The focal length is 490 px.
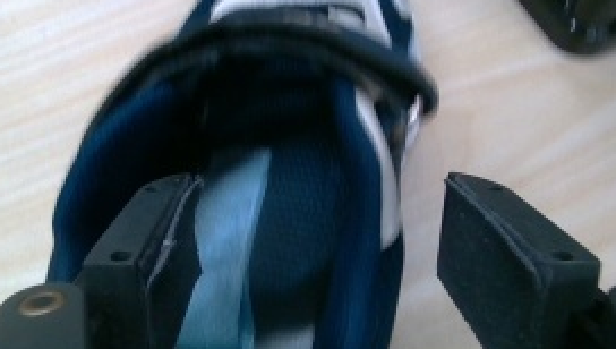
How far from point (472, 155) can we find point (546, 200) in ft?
0.098

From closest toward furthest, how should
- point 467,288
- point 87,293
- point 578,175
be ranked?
1. point 87,293
2. point 467,288
3. point 578,175

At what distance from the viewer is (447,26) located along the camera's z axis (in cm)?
20.9

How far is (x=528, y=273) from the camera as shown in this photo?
0.243 feet

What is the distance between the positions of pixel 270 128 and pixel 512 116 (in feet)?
0.329

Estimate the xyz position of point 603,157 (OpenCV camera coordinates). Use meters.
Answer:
(0.106, -0.006, 0.185)

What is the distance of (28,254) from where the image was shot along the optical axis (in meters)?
0.182

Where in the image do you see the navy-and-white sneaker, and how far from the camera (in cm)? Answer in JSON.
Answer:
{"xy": [291, 134], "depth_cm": 14.6}

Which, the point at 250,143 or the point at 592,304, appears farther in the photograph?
the point at 250,143

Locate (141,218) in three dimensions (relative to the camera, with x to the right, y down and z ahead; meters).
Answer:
(-0.029, 0.008, 0.083)

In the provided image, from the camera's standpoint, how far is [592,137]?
0.617ft

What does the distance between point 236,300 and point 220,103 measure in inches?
2.17

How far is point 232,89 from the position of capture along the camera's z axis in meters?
0.134

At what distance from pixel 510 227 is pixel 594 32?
0.472ft

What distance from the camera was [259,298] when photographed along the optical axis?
13.8 centimetres

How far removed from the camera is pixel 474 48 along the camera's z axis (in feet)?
0.669

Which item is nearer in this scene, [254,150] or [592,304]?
[592,304]

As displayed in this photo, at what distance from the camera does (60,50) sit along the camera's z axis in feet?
0.702
